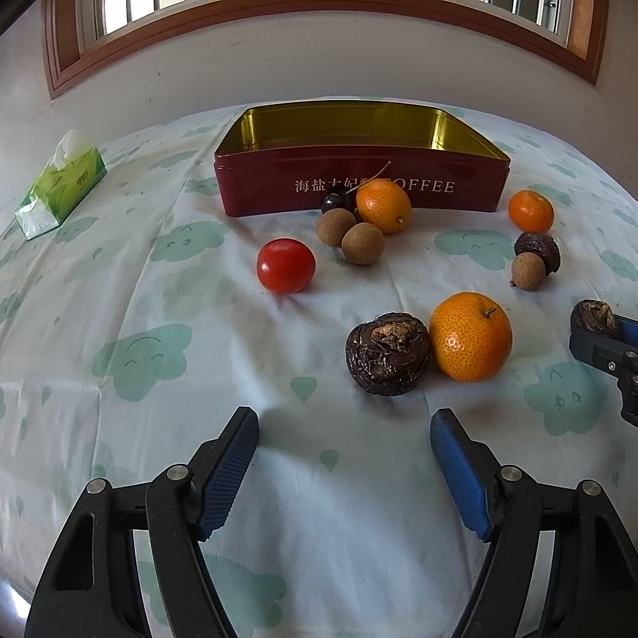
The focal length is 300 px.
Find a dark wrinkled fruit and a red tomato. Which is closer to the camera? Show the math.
Dark wrinkled fruit: at (386, 351), depth ≈ 12.1 cm
Red tomato: at (286, 262), depth ≈ 14.7 cm
Compare the depths: 12.1 < 14.7
Answer: dark wrinkled fruit
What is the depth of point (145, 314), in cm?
15.4
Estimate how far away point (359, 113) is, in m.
0.288
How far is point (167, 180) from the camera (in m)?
0.259
